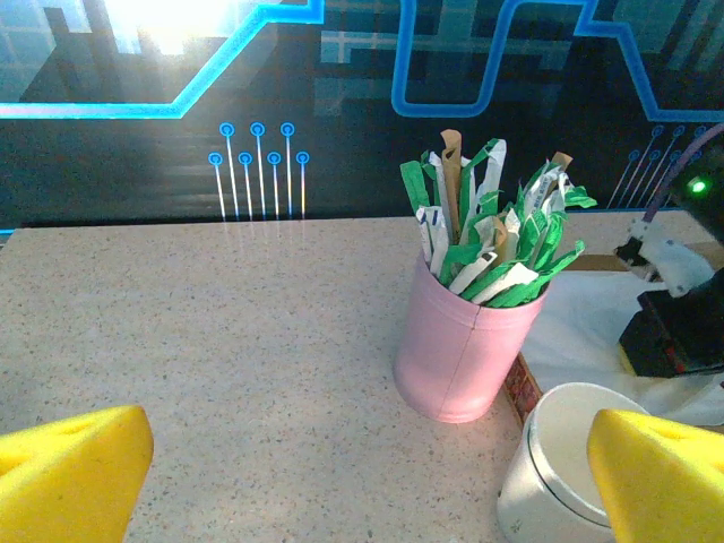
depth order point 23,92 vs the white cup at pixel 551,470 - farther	point 23,92
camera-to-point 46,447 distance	7.2 cm
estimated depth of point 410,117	56.8 cm
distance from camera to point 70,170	53.9 cm
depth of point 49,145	51.6 cm
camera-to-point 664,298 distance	35.1 cm
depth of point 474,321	31.2 cm
